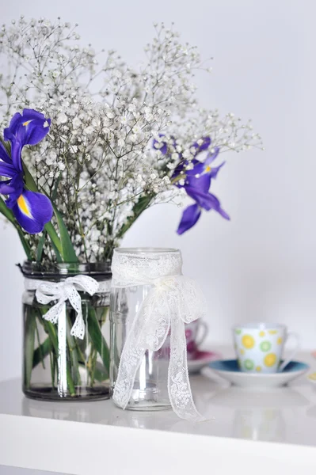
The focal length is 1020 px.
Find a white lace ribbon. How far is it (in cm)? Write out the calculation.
Position in the image: (158, 324)
Opposite edges: (156, 258), (181, 418)
Size in the image = √((181 - 156)² + (418 - 258)²) = 162 px
Physical size ≈ 16.3 cm
Depth = focal length × physical size / size in the image = 1020 × 16.3 / 162 = 102.6 cm
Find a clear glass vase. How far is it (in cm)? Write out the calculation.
Position in the image: (119, 331)
Opposite edges: (129, 250), (146, 410)
Size in the image = √((146 - 129)² + (410 - 250)²) = 161 px
Physical size ≈ 16.5 cm
Depth = focal length × physical size / size in the image = 1020 × 16.5 / 161 = 104.5 cm
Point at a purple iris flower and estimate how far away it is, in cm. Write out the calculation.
Position in the image: (199, 186)
Opposite edges: (190, 228), (205, 137)
Size in the image = √((205 - 190)² + (228 - 137)²) = 92 px
Physical size ≈ 10.3 cm
Depth = focal length × physical size / size in the image = 1020 × 10.3 / 92 = 114.2 cm
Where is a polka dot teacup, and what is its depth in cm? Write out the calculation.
Position in the image: (261, 347)
Opposite edges: (234, 345), (297, 349)
Size in the image = √((297 - 234)² + (349 - 345)²) = 63 px
Physical size ≈ 7.3 cm
Depth = focal length × physical size / size in the image = 1020 × 7.3 / 63 = 118.2 cm
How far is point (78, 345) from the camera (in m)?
1.062
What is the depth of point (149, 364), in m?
1.037
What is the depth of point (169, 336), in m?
1.043
